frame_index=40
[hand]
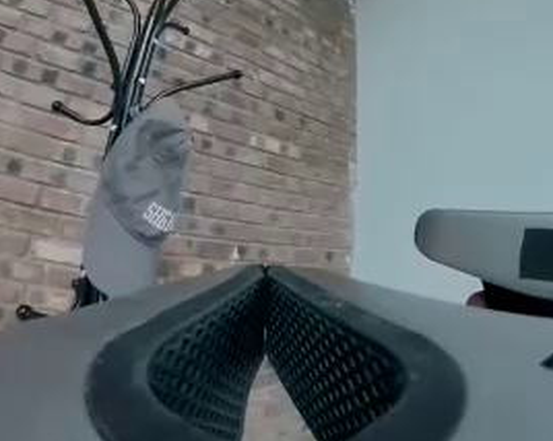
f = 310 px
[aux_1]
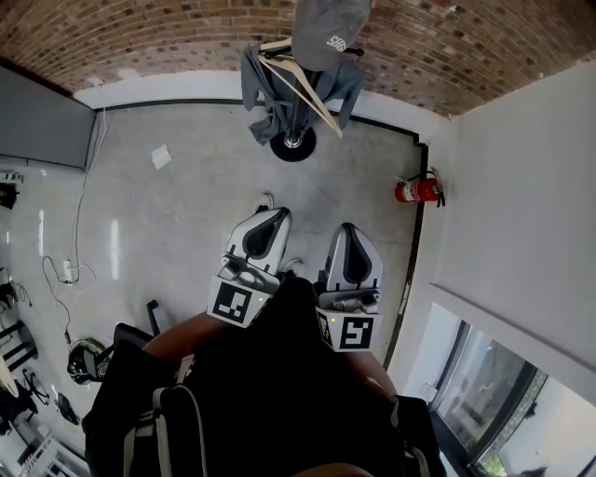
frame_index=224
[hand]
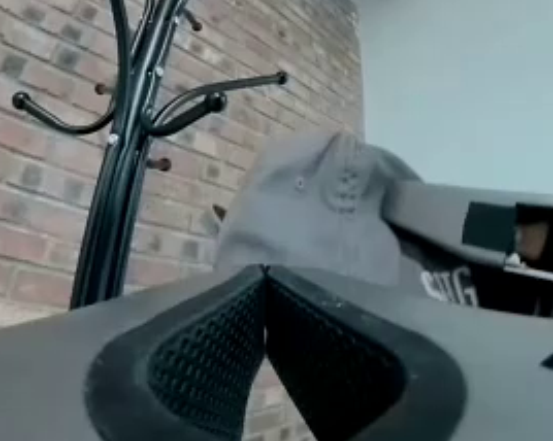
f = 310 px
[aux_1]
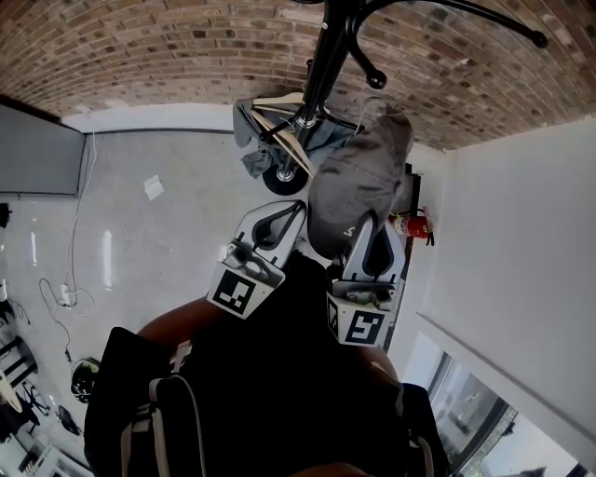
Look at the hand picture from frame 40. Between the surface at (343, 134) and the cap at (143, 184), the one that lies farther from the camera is the surface at (343, 134).
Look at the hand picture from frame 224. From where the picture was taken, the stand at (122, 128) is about 28.7 centimetres away.
